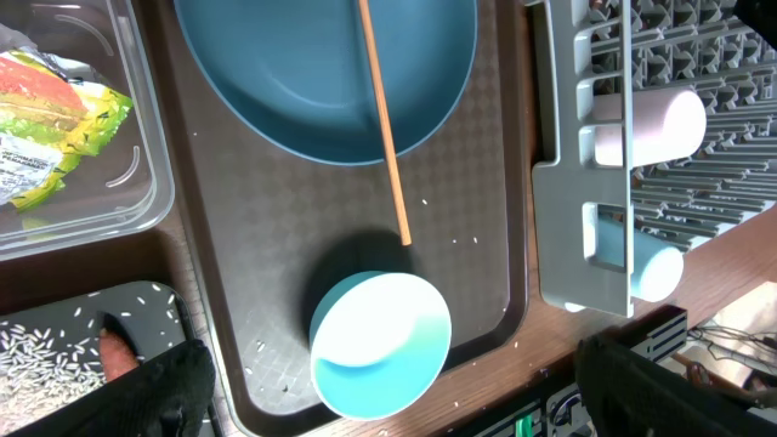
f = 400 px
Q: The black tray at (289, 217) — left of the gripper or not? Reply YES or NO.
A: YES.
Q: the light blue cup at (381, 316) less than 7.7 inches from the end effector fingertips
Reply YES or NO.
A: NO.
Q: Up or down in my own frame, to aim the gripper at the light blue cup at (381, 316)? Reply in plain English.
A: You'd move down.
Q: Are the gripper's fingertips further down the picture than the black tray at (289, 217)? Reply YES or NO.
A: YES.
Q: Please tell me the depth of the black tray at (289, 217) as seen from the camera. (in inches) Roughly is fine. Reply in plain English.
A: I'd estimate 12 inches.
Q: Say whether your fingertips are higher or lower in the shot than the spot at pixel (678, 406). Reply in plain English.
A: The fingertips are higher in the shot.
